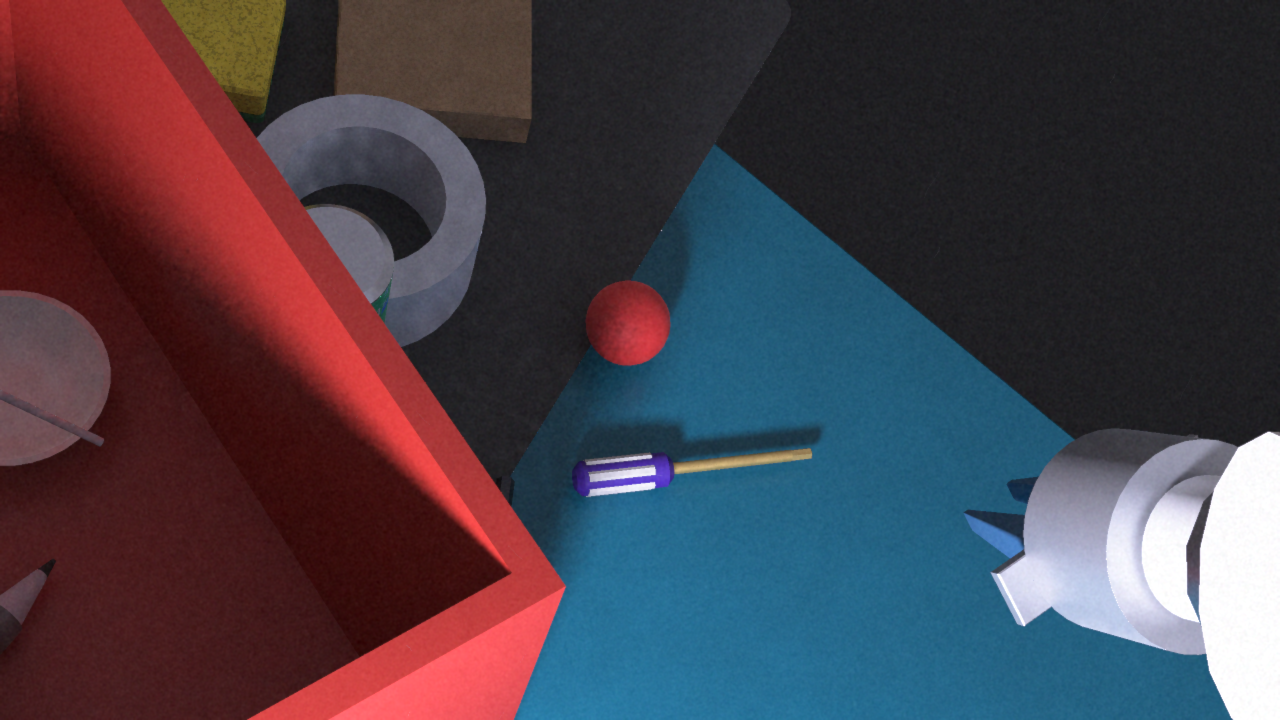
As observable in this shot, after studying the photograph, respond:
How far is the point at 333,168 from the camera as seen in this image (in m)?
1.056

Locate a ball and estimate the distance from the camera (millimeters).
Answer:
(628,323), 1019 millimeters

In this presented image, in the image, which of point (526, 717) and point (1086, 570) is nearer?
point (1086, 570)

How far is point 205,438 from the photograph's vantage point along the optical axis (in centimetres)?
98.7

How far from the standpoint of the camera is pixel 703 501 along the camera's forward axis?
102.3 centimetres

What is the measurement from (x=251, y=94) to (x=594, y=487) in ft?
0.835

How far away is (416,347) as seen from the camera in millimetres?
1034

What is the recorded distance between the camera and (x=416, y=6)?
1.105 meters

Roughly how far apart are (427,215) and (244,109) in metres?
0.103

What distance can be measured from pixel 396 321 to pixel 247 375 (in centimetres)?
11.6

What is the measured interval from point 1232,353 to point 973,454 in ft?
3.471

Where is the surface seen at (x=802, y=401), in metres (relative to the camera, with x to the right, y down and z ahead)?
(0.078, 0.020, 1.060)

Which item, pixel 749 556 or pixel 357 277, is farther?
pixel 749 556

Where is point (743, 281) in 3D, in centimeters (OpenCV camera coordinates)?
(5.1, -3.9, 108.8)

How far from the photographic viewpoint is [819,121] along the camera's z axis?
6.856 ft

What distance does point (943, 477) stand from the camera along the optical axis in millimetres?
1054

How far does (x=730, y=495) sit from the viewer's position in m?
1.027
